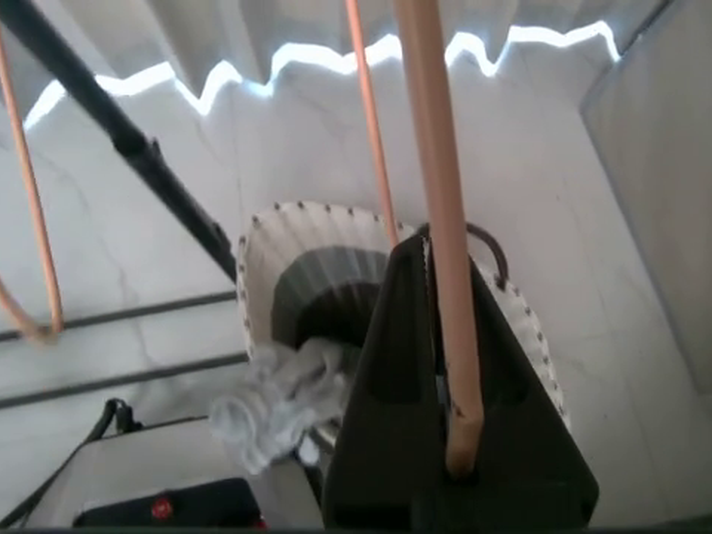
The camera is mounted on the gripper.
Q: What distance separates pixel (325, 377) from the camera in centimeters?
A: About 62.7 cm.
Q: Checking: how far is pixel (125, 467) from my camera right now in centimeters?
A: About 77.0 cm.
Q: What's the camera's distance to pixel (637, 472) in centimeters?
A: About 100.5 cm.
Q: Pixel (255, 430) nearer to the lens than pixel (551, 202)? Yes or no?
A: Yes.
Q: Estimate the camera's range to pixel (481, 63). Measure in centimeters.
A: About 128.6 cm.
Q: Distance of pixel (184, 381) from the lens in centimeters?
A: About 107.9 cm.
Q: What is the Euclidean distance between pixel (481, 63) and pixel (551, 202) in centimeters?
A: About 43.6 cm.
